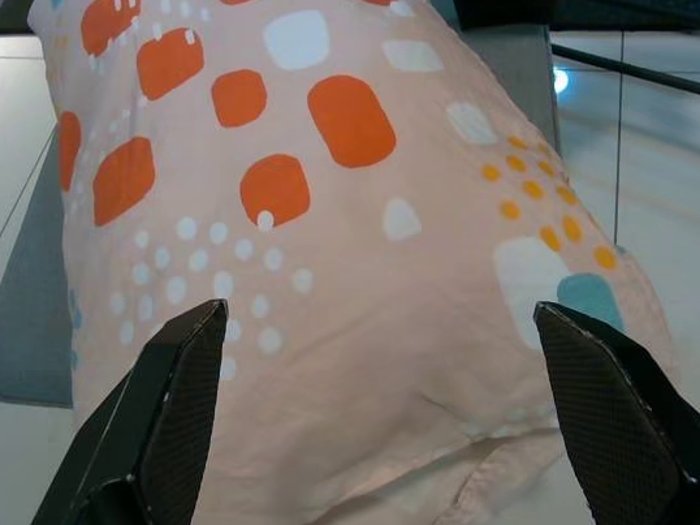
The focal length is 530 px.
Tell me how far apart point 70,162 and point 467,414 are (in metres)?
0.385

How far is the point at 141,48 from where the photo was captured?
422 millimetres

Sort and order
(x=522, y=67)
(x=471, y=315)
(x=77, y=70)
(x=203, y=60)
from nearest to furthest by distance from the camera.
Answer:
(x=471, y=315) → (x=203, y=60) → (x=77, y=70) → (x=522, y=67)

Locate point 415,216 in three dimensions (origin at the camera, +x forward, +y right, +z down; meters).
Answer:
(0.340, 0.042, -0.028)

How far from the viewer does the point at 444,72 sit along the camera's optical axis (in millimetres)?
411

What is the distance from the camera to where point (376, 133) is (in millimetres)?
367

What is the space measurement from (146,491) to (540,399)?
328 mm

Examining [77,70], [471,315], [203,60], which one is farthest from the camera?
[77,70]

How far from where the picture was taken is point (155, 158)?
1.241 ft

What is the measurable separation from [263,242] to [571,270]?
0.653 ft

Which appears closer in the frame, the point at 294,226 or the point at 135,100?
the point at 294,226

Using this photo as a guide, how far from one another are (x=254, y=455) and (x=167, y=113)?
250mm

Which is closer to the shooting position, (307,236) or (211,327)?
(211,327)

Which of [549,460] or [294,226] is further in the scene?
[549,460]

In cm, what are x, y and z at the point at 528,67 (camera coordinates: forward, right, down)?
(57.7, 19.4, -21.1)

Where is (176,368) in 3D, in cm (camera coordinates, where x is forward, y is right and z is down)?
(8.4, -2.8, 1.7)

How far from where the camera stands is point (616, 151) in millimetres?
927

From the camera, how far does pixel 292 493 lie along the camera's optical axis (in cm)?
32.8

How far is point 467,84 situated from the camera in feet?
1.351

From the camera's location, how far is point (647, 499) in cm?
7.6

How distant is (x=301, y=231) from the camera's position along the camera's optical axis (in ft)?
1.111

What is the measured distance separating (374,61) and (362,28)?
4.1 centimetres

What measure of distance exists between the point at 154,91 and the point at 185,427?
37.5 cm
